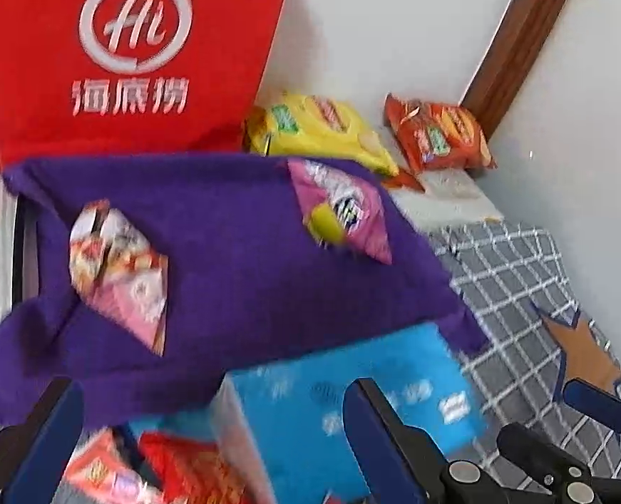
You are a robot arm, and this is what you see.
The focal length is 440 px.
I want to know how far the spot at pixel (120, 480) is from the camera. (in millimetres) Tell me briefly.
The depth of the spot at pixel (120, 480) is 187mm.
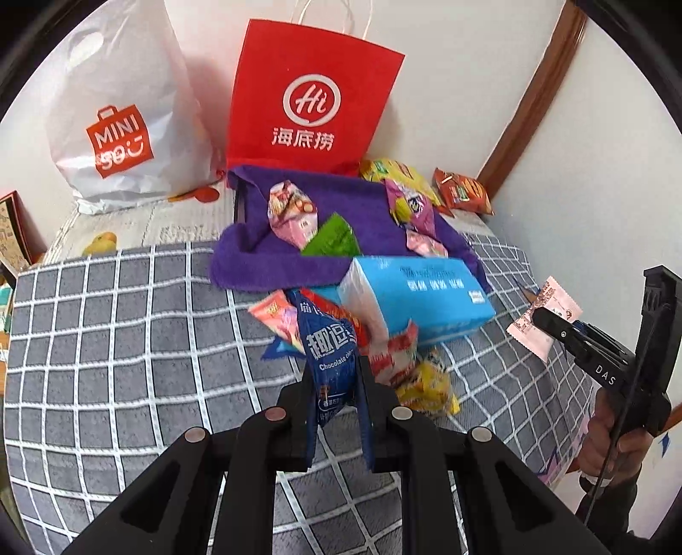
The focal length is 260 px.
I want to know how far the spot at pixel (535, 166) is from the camera. (in millimetres) Tell me briefly.
The depth of the spot at pixel (535, 166) is 498mm.
